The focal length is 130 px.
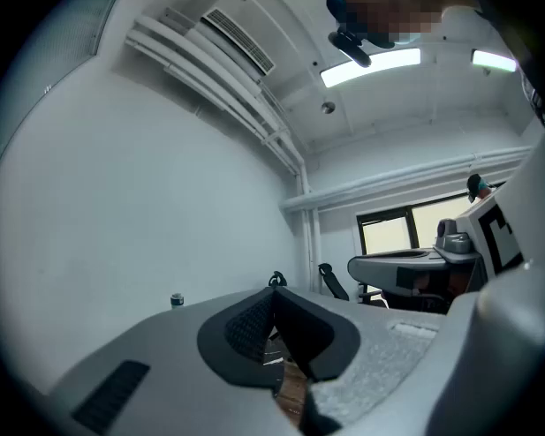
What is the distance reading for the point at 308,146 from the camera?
2.40m

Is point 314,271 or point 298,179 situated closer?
point 314,271

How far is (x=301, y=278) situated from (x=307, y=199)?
134.4cm

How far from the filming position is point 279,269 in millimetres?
1898

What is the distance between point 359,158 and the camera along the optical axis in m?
1.92

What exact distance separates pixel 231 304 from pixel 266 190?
2.01 metres

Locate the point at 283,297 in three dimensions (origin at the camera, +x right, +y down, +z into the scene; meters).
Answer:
(0.008, 0.059, 0.089)

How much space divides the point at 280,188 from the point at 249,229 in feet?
3.77

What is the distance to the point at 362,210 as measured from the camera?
6.315ft

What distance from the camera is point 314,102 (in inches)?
63.57

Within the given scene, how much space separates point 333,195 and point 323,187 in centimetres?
39.5

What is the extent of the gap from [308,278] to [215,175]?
1.95m

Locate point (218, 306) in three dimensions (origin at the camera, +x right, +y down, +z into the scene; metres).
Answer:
(-0.031, 0.050, 0.065)

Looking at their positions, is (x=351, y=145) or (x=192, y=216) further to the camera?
(x=351, y=145)

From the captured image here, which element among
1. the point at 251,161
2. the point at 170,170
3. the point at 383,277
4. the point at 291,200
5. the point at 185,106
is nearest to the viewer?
the point at 383,277

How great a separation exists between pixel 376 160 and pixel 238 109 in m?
2.16

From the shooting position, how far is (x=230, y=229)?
135.6 cm

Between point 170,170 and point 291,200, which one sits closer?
point 170,170

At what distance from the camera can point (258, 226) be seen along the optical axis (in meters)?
1.72

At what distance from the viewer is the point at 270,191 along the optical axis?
210.5cm

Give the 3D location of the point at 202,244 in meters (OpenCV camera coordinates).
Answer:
(-0.606, 0.226, 1.074)

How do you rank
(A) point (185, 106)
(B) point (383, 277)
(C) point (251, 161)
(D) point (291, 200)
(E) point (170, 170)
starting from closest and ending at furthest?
(B) point (383, 277), (E) point (170, 170), (A) point (185, 106), (C) point (251, 161), (D) point (291, 200)

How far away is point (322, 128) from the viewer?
2048 millimetres
